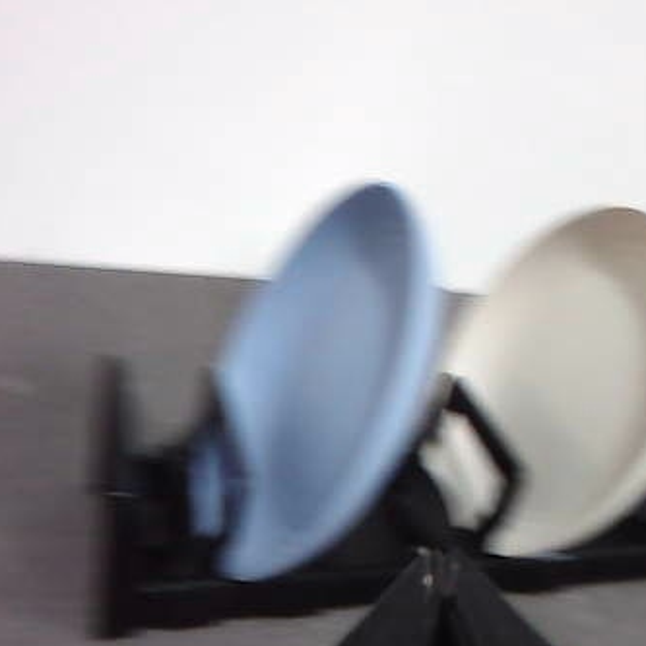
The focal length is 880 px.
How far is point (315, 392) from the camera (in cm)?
43.8
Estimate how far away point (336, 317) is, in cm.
44.4
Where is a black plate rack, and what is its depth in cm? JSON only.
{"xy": [158, 577], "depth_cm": 39.2}
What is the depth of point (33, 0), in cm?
58.8
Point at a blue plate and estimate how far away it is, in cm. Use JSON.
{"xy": [324, 363], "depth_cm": 44.0}
